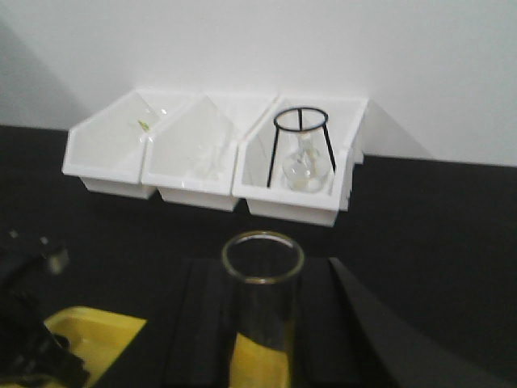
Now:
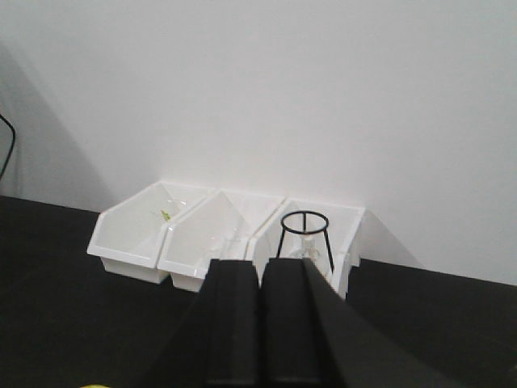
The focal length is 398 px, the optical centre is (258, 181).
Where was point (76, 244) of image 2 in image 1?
[51, 165]
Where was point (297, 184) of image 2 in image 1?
[290, 77]
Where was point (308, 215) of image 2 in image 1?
[303, 112]
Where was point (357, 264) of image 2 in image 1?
[361, 161]
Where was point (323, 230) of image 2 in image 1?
[322, 126]
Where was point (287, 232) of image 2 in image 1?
[281, 132]
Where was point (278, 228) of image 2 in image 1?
[271, 129]
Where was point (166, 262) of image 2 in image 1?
[151, 175]
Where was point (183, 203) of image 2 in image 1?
[163, 111]
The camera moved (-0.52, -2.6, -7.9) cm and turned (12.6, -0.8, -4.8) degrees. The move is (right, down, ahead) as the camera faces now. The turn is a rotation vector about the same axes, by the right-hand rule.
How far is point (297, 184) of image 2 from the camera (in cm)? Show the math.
Match in image 1: (290, 77)
Lens distortion: small
Corrected for the turn = (290, 77) rotated by (-12.6, 0.8, 4.8) degrees = (299, 170)
Disparity in y = 170 - 184 = -14 px
Pixels from centre = 170 - 181 = -11 px
Depth = (focal length * move down - pixels from centre * move ahead) / disparity = (398 * (-2.6) - (-11) * (-7.9)) / (-14) = (-1034.8 - 86.9) / (-14) = -1121.7 / (-14) = 80.1 cm
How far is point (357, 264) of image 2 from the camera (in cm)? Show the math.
Match in image 1: (361, 161)
Lens distortion: small
Corrected for the turn = (361, 161) rotated by (-12.6, 0.8, 4.8) degrees = (366, 258)
Disparity in x = 366 - 357 = 9 px, too small to triangulate
Depth ≈ 76.7 cm
